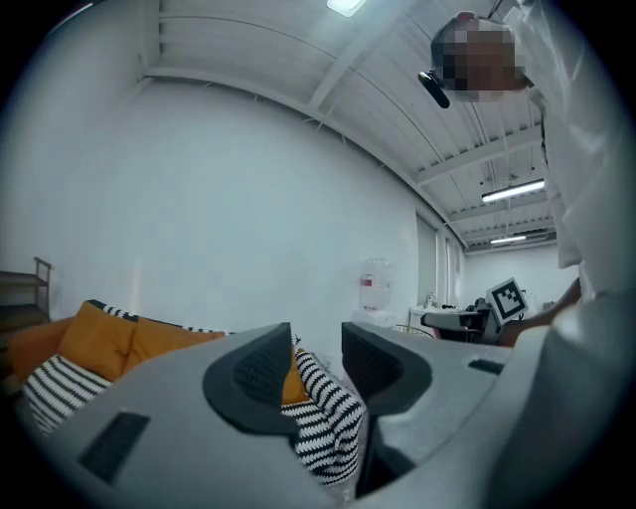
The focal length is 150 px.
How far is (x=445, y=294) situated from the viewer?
2856mm

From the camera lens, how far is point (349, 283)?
4.552 ft

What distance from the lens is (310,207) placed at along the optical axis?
50.91 inches

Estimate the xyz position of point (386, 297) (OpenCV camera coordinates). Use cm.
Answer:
(63.6, 41.4, 124.3)

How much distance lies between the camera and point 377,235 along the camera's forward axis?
5.538 feet

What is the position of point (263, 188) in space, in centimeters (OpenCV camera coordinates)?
(-40.7, -50.4, 110.6)

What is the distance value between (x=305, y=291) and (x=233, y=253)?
2.007 ft

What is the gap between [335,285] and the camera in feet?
4.295

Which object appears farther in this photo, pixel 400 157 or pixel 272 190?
pixel 400 157

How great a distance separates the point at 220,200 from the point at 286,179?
22.65 inches

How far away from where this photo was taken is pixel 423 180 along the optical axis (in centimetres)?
201.3

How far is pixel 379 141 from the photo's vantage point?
5.569ft

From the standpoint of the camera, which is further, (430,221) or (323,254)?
(430,221)

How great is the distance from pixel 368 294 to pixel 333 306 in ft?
1.107

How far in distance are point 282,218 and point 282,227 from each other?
73mm

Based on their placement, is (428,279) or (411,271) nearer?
(411,271)

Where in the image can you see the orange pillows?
(98,337)

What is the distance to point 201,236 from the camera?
85.3 cm
